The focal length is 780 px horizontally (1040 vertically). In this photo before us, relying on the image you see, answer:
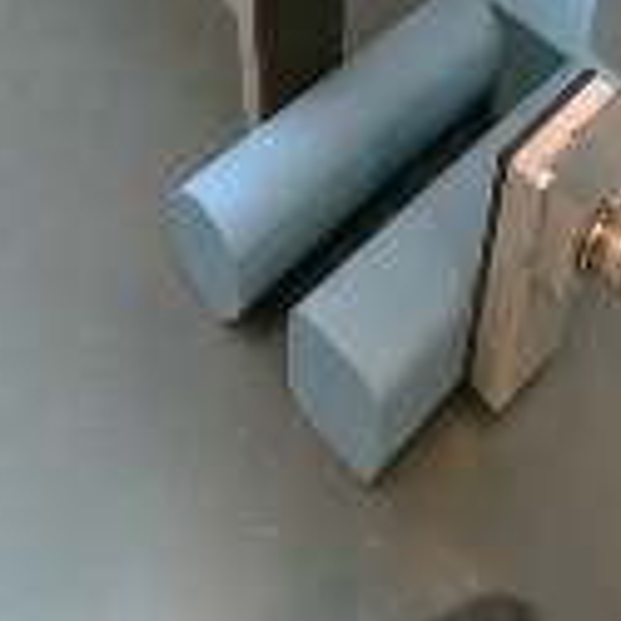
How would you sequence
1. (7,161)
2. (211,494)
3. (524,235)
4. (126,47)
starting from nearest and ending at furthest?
(524,235), (211,494), (7,161), (126,47)

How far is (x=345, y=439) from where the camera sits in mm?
125

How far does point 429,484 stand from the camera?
129mm

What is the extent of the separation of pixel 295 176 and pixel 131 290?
3.6 cm

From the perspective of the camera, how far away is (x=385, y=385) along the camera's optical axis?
0.368 feet

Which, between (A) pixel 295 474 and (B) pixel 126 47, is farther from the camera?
(B) pixel 126 47

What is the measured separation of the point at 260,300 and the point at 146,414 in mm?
28

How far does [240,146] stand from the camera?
0.447 ft

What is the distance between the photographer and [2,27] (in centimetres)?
18.8

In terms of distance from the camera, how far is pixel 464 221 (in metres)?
0.127

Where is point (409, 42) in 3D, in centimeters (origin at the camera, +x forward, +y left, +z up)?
(15.4, -2.0, 3.9)

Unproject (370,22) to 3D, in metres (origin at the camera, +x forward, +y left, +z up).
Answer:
(0.195, -0.015, 0.053)

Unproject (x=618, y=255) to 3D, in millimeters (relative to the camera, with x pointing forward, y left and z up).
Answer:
(103, -41, 5)

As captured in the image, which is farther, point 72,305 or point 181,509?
point 72,305

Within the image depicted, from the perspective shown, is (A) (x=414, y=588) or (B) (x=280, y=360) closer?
(A) (x=414, y=588)

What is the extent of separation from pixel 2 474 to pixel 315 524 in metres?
0.051

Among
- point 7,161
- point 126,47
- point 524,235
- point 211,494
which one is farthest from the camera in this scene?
point 126,47

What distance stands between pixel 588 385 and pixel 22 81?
0.427 ft

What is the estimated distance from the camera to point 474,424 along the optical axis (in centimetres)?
13.5

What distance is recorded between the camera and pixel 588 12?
0.523ft

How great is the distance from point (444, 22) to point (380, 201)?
0.029 meters

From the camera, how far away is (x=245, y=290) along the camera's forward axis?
0.135 m

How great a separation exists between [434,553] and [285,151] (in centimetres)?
5.7
